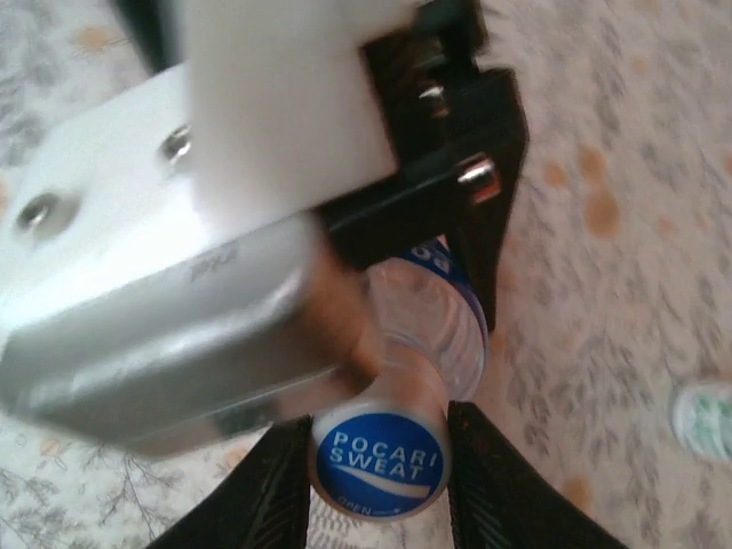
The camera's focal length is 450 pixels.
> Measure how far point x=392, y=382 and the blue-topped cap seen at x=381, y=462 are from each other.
1.4 cm.
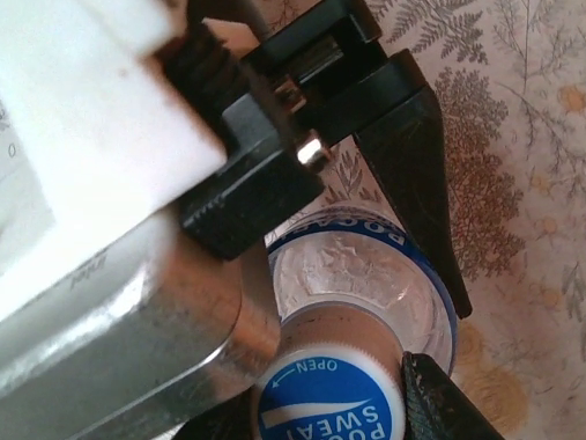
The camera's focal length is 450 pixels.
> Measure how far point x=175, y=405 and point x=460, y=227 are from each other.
26.1 cm.
